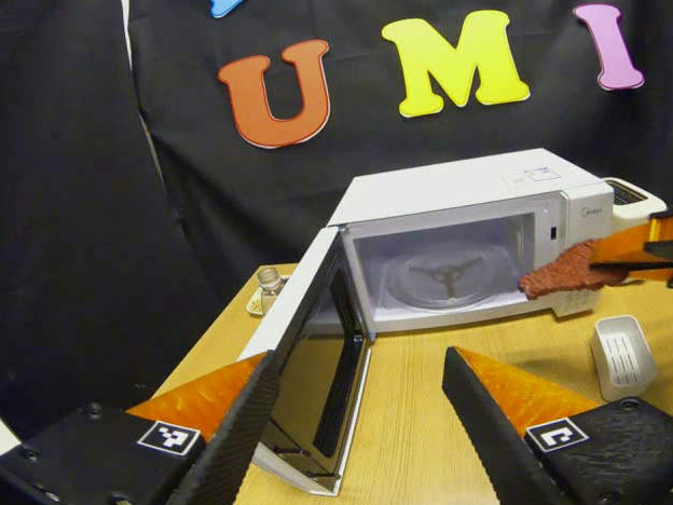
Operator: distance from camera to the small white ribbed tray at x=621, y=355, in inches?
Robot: 12.7 in.
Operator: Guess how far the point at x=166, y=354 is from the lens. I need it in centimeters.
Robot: 89.0 cm.
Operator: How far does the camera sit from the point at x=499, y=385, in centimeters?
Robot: 11.0 cm.
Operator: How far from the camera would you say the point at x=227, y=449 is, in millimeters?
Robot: 85 mm.
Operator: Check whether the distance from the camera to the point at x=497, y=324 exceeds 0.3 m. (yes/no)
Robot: Yes.
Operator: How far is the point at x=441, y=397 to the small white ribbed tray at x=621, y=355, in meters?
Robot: 0.254 m.
